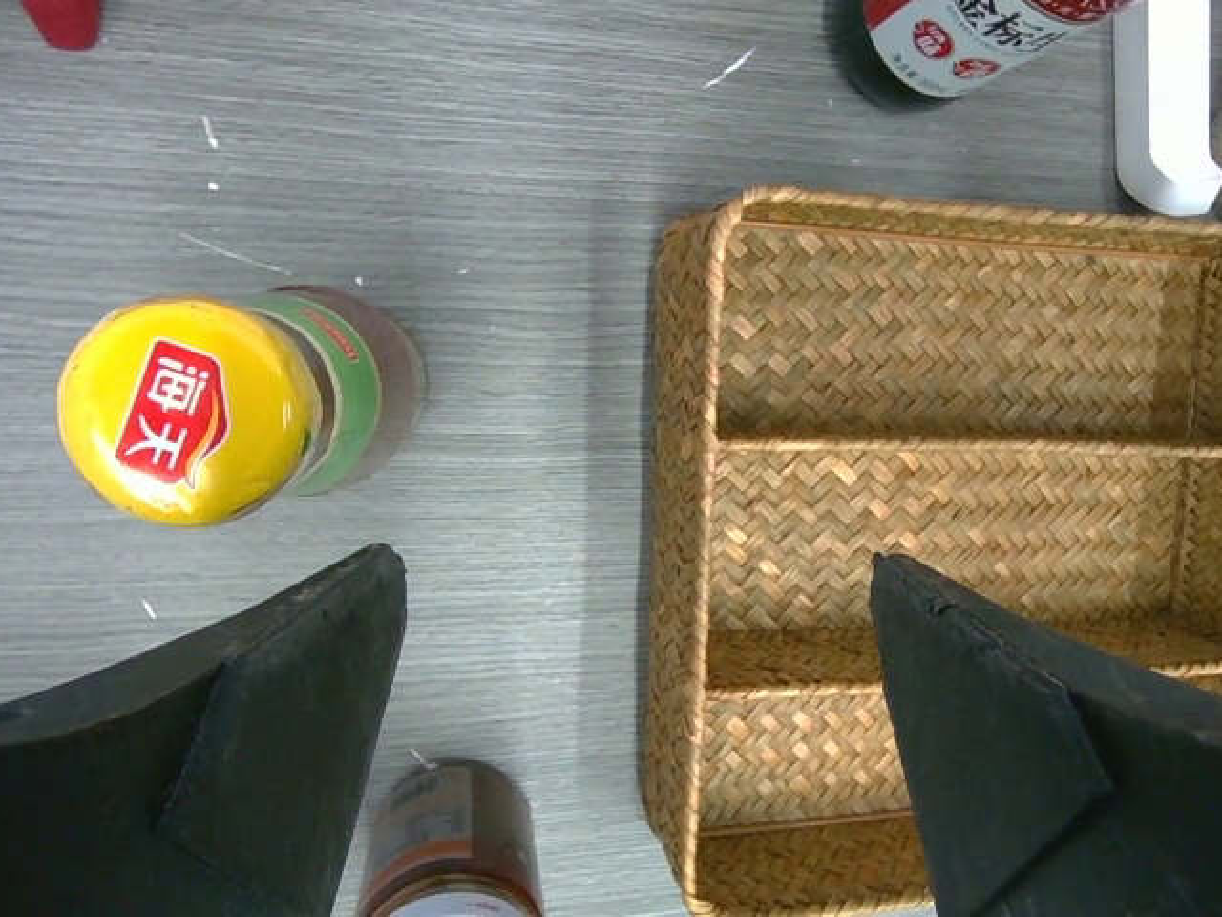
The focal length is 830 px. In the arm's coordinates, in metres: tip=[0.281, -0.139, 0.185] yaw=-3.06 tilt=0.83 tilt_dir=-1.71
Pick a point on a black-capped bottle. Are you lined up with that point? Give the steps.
Black-capped bottle: at (921, 48)
Going straight down, the gripper lands at: (536, 478)
Offset right in the image ≈ 0.128 m
Offset up in the image ≈ 0.151 m
Image right, in the arm's axes = (cos(yaw), sin(yaw)) = (cos(-3.06), sin(-3.06)) = (-0.997, -0.082)
Image up, in the arm's axes = (-sin(yaw), cos(yaw)) = (0.082, -0.997)
Move = offset right × image right + offset up × image up = 0.128 × (-0.997, -0.082) + 0.151 × (0.082, -0.997) = (-0.115, -0.161) m
Target = tip + move = (0.281, -0.139) + (-0.115, -0.161) = (0.166, -0.300) m
Length of the move = √((-0.115)² + (-0.161)²) = 0.198 m
Lined up (within 0.02 m)? 0.198 ≥ 0.02, so no
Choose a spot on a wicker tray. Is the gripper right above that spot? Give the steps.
Wicker tray: at (1062, 402)
Going straight down, the gripper lands at: (536, 478)
Offset right in the image ≈ 0.228 m
Offset up in the image ≈ 0.030 m
Image right, in the arm's axes = (cos(yaw), sin(yaw)) = (cos(-3.06), sin(-3.06)) = (-0.997, -0.082)
Image up, in the arm's axes = (-sin(yaw), cos(yaw)) = (0.082, -0.997)
Move = offset right × image right + offset up × image up = 0.228 × (-0.997, -0.082) + 0.030 × (0.082, -0.997) = (-0.225, -0.049) m
Target = tip + move = (0.281, -0.139) + (-0.225, -0.049) = (0.056, -0.188) m
Length of the move = √((-0.225)² + (-0.049)²) = 0.230 m
Lined up (within 0.02 m)? 0.230 ≥ 0.02, so no
